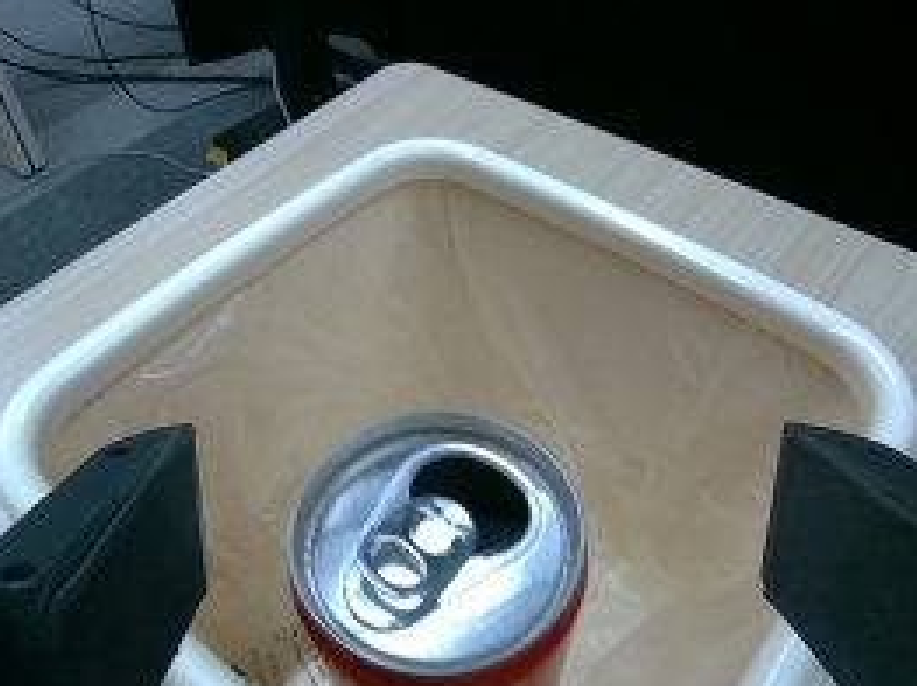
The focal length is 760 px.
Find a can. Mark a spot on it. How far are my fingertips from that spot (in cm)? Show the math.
Where the fingertips would meet: at (495, 467), depth ~ 11.4 cm
Can: at (439, 519), depth ~ 14.1 cm
Ahead = object depth - fingertip depth = 14.1 - 11.4 = 2.7 cm
Right of the fingertips ~ -0.8 cm
Down from the fingertips ~ 1.2 cm
Straight-line distance = sqrt(ahead**2 + right**2 + down**2) = sqrt(2.7**2 + (-0.8)**2 + 1.2**2) = 3.1 cm
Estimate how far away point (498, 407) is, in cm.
27.6
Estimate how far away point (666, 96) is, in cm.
107.1
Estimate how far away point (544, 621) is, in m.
0.129
